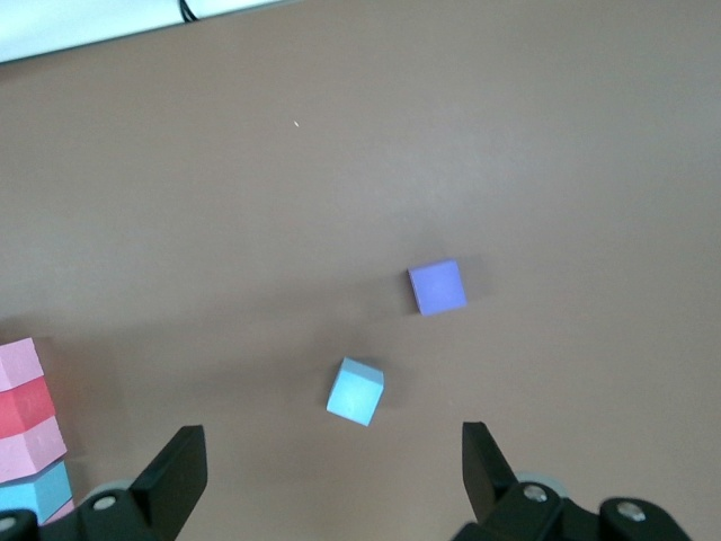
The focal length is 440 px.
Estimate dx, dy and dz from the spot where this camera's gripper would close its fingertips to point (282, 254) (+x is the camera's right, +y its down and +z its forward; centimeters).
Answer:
(-10.4, -8.5, 45.4)

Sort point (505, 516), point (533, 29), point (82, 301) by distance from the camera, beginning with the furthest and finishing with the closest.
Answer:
point (82, 301)
point (533, 29)
point (505, 516)

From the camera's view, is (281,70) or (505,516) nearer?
(505,516)

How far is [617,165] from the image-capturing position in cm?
59.4

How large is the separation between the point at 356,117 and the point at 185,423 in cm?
50.8

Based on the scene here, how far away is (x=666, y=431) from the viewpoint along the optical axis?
62.8 centimetres

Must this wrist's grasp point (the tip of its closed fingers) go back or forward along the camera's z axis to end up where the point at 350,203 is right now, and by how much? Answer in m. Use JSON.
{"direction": "forward", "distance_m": 0.445}

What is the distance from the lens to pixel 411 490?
64.7 centimetres

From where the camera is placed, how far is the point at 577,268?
609mm

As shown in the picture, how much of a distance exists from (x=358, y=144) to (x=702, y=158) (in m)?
0.470

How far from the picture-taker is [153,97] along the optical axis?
60.2cm

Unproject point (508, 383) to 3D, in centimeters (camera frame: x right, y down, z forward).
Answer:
(21.0, 16.1, 62.7)

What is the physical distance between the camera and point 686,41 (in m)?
0.576

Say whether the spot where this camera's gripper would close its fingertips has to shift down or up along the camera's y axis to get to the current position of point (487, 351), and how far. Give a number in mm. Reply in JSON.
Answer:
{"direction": "down", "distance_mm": 53}

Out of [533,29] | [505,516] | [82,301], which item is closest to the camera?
[505,516]

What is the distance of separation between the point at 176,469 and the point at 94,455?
2.213ft

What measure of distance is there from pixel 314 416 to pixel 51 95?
1.933 feet

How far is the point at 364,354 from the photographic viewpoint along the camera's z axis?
24.75 inches

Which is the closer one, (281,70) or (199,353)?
(281,70)

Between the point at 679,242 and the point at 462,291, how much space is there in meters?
0.325

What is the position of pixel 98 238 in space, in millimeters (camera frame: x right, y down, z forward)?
(-381, -49, 622)

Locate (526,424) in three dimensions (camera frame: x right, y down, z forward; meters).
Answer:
(0.238, 0.222, 0.632)

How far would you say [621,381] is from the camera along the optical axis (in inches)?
24.51

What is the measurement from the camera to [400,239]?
612mm

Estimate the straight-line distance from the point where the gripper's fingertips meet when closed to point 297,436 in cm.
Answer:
52.0

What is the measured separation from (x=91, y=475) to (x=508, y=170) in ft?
2.502

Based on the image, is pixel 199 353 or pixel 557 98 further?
pixel 199 353
